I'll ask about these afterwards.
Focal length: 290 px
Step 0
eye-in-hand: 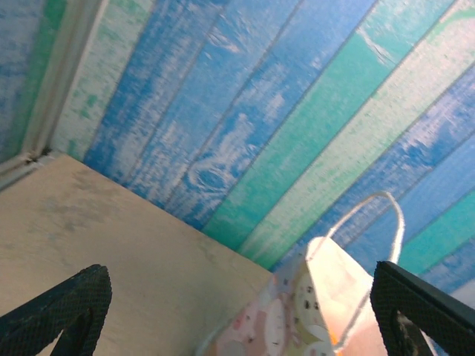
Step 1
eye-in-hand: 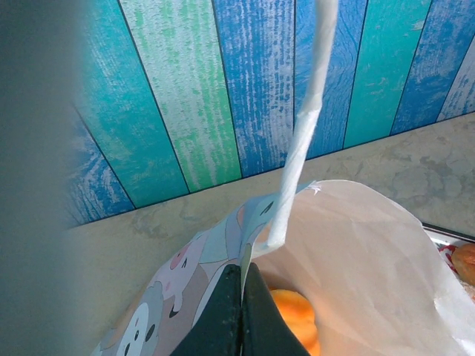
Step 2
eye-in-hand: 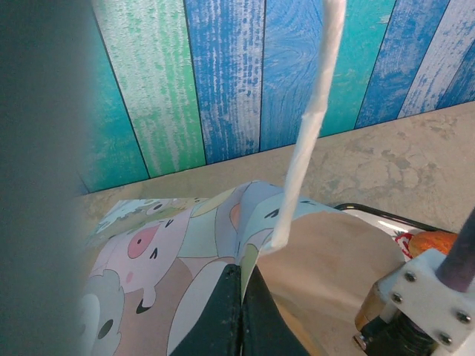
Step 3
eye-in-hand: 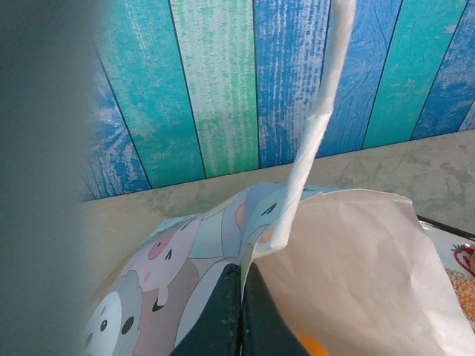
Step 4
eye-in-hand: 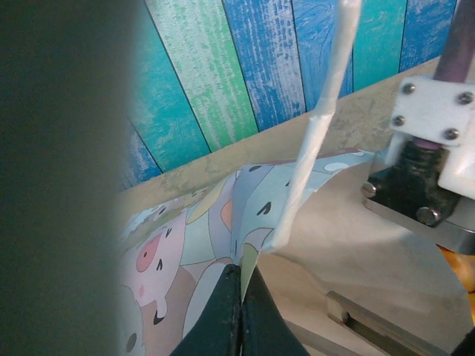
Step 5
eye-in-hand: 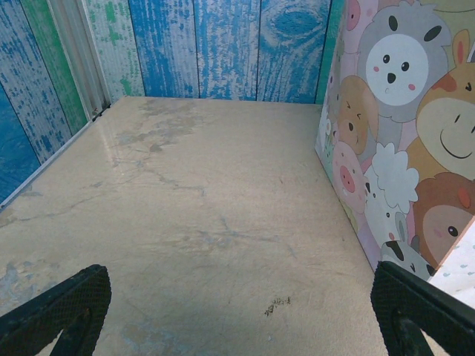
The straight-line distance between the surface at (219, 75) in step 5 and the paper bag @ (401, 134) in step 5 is 13.7 inches.
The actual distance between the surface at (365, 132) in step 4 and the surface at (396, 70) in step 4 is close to 7.3 inches.
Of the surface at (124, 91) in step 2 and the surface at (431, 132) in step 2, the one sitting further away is the surface at (431, 132) in step 2.
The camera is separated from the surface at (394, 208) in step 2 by 16.0 inches.
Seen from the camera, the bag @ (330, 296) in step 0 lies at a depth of 12.9 inches.
